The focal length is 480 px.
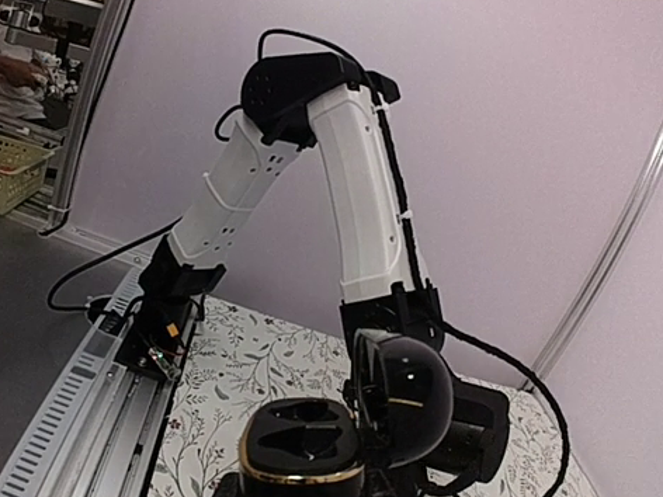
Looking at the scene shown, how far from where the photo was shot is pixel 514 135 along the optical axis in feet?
2.588

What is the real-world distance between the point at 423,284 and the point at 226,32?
0.524 metres

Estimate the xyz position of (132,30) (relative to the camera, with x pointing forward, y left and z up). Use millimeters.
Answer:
(663, 312, 350)

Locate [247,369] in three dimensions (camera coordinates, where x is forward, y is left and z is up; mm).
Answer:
(645, 115, -169)

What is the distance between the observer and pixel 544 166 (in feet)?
2.673

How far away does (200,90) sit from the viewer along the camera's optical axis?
71.3 cm

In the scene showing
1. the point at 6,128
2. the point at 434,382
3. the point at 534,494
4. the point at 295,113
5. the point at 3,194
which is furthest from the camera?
the point at 6,128

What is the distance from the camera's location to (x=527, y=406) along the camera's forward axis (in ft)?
2.873

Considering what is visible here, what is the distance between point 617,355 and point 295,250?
0.641 metres

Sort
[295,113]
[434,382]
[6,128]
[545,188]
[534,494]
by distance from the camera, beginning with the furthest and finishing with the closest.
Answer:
[6,128] > [545,188] > [534,494] > [295,113] > [434,382]

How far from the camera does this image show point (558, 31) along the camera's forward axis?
28.46 inches

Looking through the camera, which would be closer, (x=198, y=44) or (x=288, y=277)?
(x=198, y=44)

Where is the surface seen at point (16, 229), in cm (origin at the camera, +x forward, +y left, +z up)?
(68.5, 52.9, 3.2)

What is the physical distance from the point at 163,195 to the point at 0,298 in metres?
0.330

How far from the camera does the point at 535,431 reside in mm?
795

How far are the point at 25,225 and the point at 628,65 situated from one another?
1142mm

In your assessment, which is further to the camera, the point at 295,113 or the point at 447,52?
the point at 447,52

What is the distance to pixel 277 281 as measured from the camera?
0.853 metres

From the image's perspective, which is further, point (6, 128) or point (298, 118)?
point (6, 128)

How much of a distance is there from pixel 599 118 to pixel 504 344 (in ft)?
1.617

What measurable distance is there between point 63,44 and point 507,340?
105.0 cm

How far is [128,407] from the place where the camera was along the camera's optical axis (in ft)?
1.573

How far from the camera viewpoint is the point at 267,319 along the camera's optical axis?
0.794m
